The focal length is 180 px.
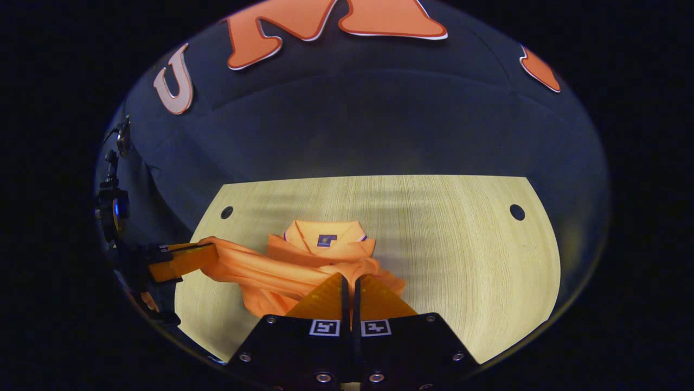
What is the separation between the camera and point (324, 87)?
9.65 inches

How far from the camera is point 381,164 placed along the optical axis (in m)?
0.42

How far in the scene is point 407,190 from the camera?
1.377 ft

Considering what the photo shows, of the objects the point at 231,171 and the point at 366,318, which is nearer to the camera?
the point at 366,318

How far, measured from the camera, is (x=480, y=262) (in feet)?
0.83

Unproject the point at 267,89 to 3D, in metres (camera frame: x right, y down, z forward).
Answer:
(-0.157, -0.242, 0.246)

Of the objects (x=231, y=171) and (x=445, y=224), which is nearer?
(x=445, y=224)

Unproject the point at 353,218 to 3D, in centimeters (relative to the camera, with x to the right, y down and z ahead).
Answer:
(1.3, 4.6, 39.2)

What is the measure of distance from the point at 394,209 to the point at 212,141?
547 mm

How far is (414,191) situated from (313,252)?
0.29 metres

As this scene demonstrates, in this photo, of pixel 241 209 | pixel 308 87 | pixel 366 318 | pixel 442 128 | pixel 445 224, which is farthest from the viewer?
pixel 241 209

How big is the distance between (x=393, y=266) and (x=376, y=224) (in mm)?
112

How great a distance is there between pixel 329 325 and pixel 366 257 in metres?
0.26

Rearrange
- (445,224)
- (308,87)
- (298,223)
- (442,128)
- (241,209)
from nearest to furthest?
(308,87) < (442,128) < (445,224) < (298,223) < (241,209)

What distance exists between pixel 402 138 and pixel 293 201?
1.089ft

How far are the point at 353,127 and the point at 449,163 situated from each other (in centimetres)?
25.4

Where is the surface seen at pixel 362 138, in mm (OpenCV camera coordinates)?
(31, -149, 352)

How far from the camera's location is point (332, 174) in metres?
0.48

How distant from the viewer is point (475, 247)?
10.97 inches

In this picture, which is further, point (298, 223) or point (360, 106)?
point (298, 223)

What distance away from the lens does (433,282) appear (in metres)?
0.26

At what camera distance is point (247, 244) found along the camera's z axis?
38.0 centimetres

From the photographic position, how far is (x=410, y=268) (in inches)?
11.24
